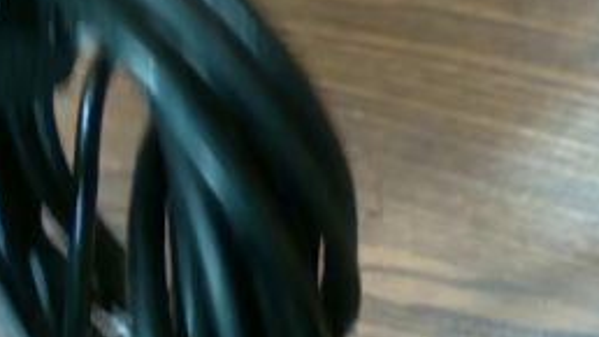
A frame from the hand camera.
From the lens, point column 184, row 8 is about 8.5 centimetres away.
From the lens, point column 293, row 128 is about 8.9 centimetres away.
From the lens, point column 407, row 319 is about 29.3 centimetres away.
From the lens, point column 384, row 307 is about 29.8 centimetres away.
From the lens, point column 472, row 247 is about 27.5 centimetres away.
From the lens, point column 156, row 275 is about 9.1 centimetres away.
